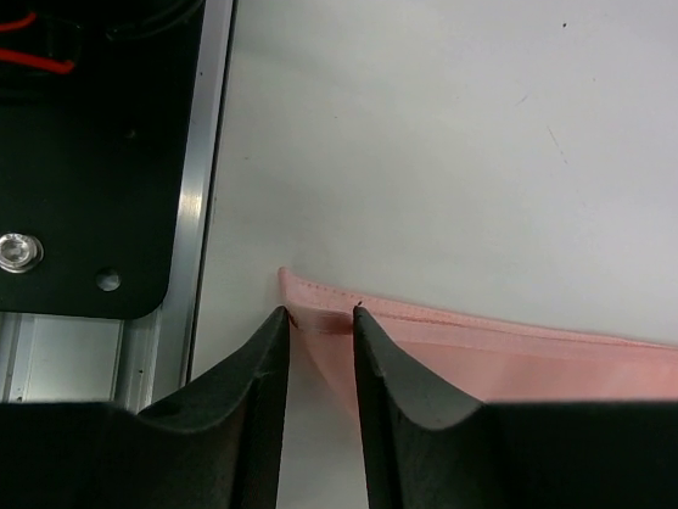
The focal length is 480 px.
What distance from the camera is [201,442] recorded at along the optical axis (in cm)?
4.9

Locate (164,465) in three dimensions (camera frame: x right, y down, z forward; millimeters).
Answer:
(-17, 21, 47)

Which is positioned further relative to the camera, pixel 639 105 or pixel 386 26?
pixel 639 105

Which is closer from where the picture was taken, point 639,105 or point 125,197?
point 125,197

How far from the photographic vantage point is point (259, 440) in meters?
0.09

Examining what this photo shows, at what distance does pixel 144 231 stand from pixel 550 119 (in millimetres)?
189

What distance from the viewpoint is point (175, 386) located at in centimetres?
13.6

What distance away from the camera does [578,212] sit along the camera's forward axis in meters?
0.23

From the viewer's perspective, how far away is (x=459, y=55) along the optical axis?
0.20 meters

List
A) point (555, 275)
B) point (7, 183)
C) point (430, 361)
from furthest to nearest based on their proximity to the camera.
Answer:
point (555, 275), point (430, 361), point (7, 183)

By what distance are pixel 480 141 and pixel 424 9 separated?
2.28 inches

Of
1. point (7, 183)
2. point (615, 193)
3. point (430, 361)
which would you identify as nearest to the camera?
point (7, 183)

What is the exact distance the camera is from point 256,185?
15.2 centimetres

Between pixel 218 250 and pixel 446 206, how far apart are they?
92 mm

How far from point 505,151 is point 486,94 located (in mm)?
26

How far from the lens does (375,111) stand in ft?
0.58

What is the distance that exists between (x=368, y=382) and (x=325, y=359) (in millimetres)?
56

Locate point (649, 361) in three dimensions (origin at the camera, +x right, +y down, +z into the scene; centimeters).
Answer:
(15.9, 5.5, 24.6)

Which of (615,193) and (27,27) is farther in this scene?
(615,193)

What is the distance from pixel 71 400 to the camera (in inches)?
4.82

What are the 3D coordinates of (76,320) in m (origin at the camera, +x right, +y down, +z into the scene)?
(-0.070, 0.018, 0.124)

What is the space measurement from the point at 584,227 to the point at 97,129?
0.21 metres

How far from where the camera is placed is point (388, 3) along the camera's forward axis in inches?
7.22
